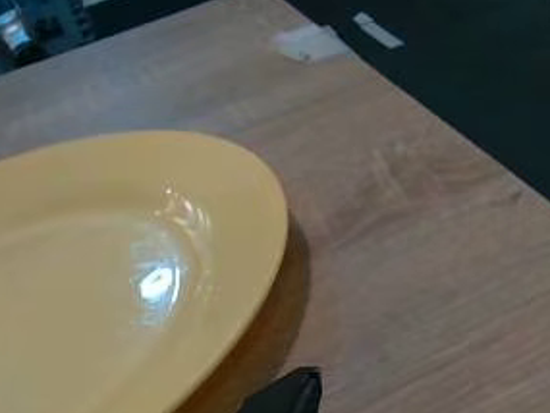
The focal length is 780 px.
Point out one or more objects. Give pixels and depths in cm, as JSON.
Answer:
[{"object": "plate", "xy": [0, 342], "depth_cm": 25.0}]

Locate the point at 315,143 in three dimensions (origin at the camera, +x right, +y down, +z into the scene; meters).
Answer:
(0.016, -0.023, 0.308)

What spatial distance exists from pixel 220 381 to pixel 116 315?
49 millimetres

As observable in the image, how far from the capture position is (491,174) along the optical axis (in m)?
0.254

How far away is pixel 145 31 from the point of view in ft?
1.667

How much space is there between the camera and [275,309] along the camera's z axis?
22.6 centimetres

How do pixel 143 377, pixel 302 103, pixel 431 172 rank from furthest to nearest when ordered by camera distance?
pixel 302 103 → pixel 431 172 → pixel 143 377

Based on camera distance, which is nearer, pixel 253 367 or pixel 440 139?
pixel 253 367

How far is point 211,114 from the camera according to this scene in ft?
1.192

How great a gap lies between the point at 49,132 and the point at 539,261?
0.877 ft

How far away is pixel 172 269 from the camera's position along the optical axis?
252 millimetres

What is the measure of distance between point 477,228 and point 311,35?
0.722ft

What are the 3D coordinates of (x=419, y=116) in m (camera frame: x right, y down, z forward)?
(0.056, -0.035, 0.307)

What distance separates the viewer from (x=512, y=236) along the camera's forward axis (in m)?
0.220

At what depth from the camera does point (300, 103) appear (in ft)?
1.138

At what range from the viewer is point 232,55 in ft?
1.400

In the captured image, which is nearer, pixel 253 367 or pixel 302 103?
pixel 253 367

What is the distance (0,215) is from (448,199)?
0.166 metres
